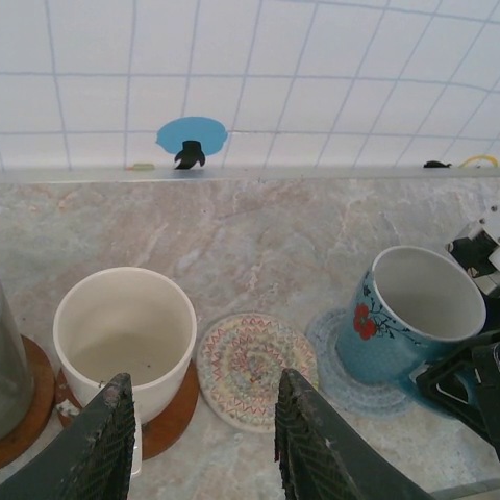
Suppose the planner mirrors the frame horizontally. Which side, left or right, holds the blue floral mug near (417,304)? Left.
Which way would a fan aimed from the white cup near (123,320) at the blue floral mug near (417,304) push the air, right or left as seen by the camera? Right.
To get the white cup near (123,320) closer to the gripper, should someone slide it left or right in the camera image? Right.
